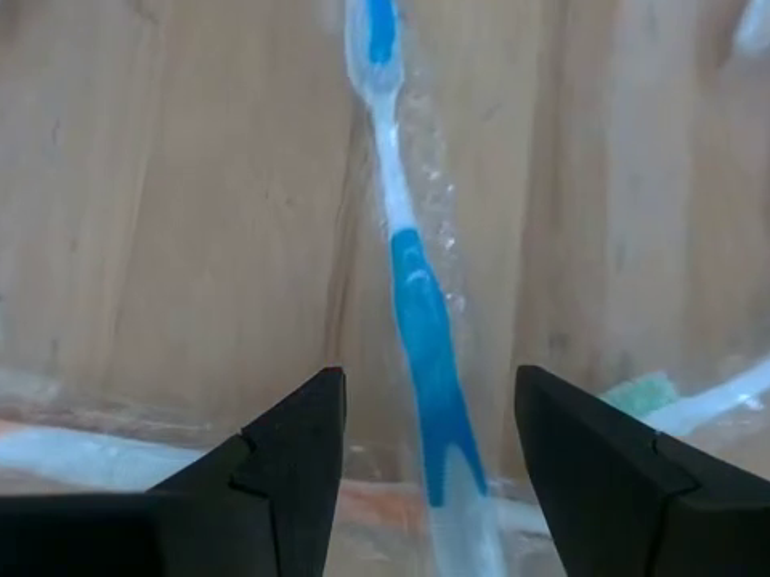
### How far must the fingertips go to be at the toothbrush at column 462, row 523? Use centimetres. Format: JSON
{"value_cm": 4}

